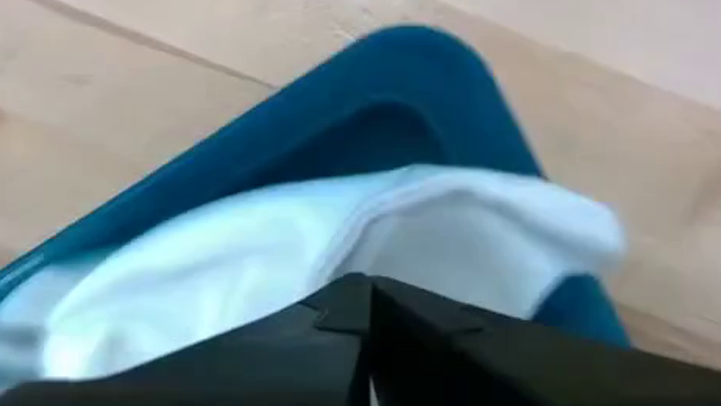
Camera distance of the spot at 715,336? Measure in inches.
7.1 inches

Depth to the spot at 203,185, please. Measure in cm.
17.8 centimeters

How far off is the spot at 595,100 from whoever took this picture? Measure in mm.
169 millimeters

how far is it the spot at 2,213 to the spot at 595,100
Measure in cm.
21.6 centimeters

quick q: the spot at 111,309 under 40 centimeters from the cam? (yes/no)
yes

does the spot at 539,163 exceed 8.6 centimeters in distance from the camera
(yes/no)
yes

